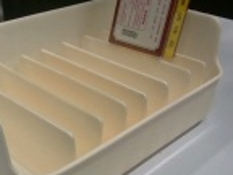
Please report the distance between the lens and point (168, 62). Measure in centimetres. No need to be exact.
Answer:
32cm, roughly.
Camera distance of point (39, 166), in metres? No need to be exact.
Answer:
The depth is 0.24m.
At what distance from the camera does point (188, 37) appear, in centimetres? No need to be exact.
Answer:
Roughly 34cm from the viewpoint.
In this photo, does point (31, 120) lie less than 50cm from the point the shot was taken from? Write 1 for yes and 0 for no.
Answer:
1
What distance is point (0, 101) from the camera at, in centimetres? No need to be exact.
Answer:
25cm, roughly.
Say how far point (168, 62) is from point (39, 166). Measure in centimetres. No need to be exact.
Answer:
About 15cm.
